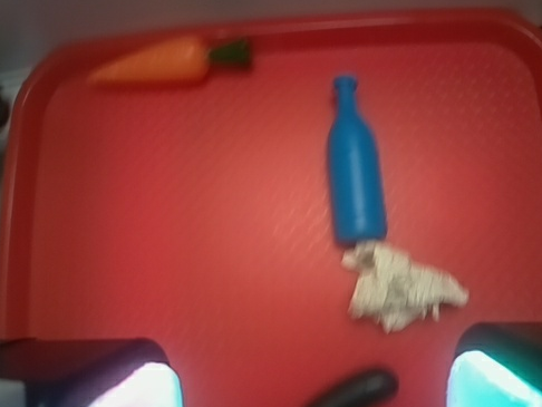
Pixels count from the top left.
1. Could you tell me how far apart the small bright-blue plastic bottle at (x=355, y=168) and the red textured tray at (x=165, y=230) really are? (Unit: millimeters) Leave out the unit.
141
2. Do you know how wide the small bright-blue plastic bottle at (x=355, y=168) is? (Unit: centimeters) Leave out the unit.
3.5
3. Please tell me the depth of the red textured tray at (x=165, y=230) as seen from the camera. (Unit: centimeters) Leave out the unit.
26.4
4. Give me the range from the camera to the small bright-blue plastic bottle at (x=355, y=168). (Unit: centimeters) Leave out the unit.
24.2
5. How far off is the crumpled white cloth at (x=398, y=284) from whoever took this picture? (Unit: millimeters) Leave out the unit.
231
